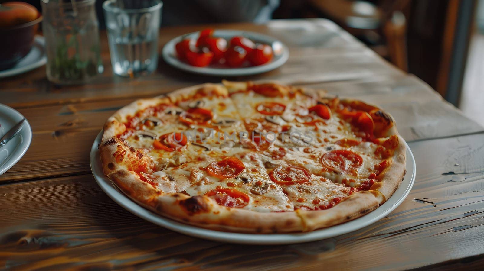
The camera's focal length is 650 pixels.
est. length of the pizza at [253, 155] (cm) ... 30.0
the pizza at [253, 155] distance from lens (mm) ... 648
